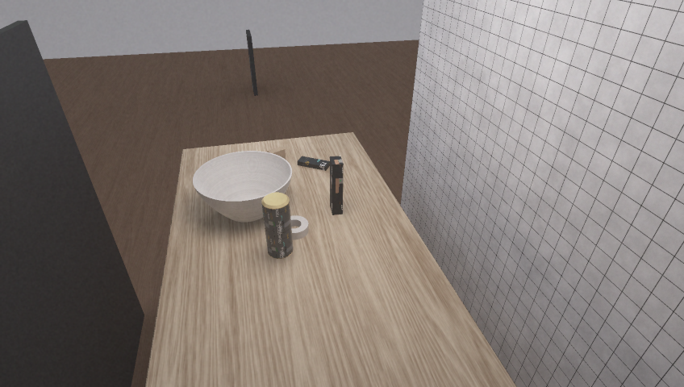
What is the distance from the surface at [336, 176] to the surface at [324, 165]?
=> 23.1 centimetres
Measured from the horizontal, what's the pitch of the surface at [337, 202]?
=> 90 degrees
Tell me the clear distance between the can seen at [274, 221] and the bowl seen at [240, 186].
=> 4.4 centimetres
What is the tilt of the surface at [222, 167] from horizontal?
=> 67 degrees
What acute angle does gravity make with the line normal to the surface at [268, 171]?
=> 61 degrees
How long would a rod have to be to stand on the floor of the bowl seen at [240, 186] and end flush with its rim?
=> 9.4 centimetres
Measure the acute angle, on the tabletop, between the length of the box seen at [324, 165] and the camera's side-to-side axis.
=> 20 degrees
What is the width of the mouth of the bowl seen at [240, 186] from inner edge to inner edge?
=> 21.4 centimetres
